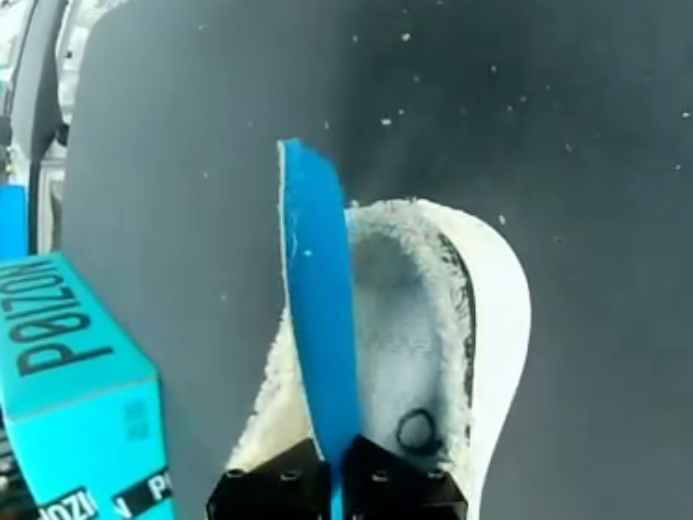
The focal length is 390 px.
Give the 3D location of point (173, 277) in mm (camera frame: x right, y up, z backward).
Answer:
(-134, -12, -284)

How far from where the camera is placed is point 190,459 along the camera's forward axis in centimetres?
31.3

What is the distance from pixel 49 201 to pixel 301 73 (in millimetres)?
1259

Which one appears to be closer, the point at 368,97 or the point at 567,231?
the point at 567,231

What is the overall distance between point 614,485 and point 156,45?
438 millimetres

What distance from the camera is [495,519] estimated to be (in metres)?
0.144

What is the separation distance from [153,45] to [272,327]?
0.286 metres

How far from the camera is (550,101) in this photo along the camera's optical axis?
0.401ft

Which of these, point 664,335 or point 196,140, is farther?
point 196,140

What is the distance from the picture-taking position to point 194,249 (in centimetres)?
26.2

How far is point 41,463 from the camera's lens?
0.225 meters

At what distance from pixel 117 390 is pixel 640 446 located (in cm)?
36.3

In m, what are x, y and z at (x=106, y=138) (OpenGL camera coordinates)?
(-0.266, 0.143, -0.367)

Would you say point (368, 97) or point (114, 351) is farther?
point (114, 351)

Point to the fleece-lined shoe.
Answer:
[454,335]

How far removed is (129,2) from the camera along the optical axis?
0.341 m

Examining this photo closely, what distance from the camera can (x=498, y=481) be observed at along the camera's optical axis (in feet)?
0.472

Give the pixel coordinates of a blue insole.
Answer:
[318, 307]

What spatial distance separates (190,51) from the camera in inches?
10.00
